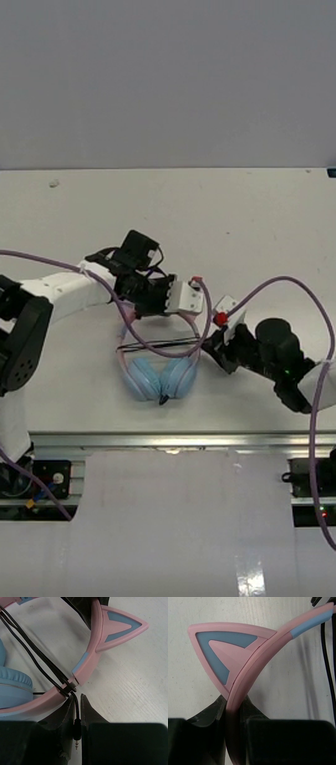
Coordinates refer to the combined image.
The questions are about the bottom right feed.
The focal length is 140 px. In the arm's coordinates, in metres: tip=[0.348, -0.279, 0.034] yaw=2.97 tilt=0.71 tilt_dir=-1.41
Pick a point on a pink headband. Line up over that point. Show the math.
Pink headband: pixel (272, 638)
Where the gripper would land: (240, 689)
Offset right in the image ≈ 0.038 m
Offset up in the image ≈ 0.055 m
Image right, in the arm's axes = (cos(yaw), sin(yaw)) = (cos(2.97), sin(2.97)) = (-0.985, 0.171)
Image up, in the arm's axes = (-sin(yaw), cos(yaw)) = (-0.171, -0.985)
Move = offset right × image right + offset up × image up = 0.038 × (-0.985, 0.171) + 0.055 × (-0.171, -0.985) = (-0.047, -0.048) m
New position = tip + move = (0.348, -0.279) + (-0.047, -0.048) = (0.301, -0.327) m
Distance to move = √((-0.047)² + (-0.048)²) = 0.067 m
Already lined up (within 0.02 m)? 0.067 ≥ 0.02, so no
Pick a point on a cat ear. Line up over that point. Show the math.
Cat ear: pixel (225, 649)
Where the gripper would land: (240, 689)
Offset right in the image ≈ 0.009 m, ignoring height (the point only appears left of the landing spot because of the viewpoint)
Offset up in the image ≈ 0.048 m
Image right, in the arm's axes = (cos(yaw), sin(yaw)) = (cos(2.97), sin(2.97)) = (-0.985, 0.171)
Image up, in the arm's axes = (-sin(yaw), cos(yaw)) = (-0.171, -0.985)
Move = offset right × image right + offset up × image up = 0.009 × (-0.985, 0.171) + 0.048 × (-0.171, -0.985) = (-0.017, -0.046) m
New position = tip + move = (0.348, -0.279) + (-0.017, -0.046) = (0.331, -0.325) m
Distance to move = √((-0.017)² + (-0.046)²) = 0.049 m
Already lined up (within 0.02 m)? 0.049 ≥ 0.02, so no
